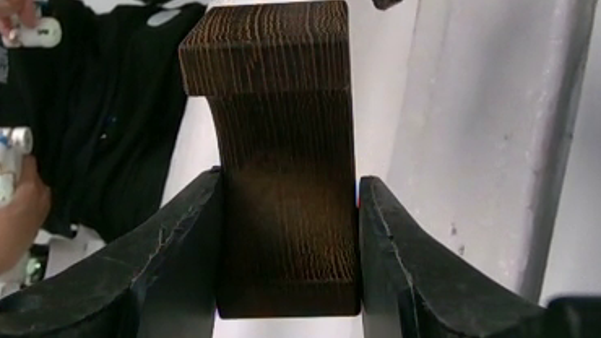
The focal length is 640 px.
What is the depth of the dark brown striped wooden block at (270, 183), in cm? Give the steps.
Real size ≈ 6.5 cm
Edges: (262, 3), (276, 316)
Size in pixels = √((276 - 262)² + (316 - 3)²) = 313 px
Depth = focal length · real size / size in pixels = 640 · 6.5 / 313 = 13.3 cm
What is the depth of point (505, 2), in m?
0.323
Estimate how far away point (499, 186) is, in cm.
29.8
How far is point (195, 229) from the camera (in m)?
0.112
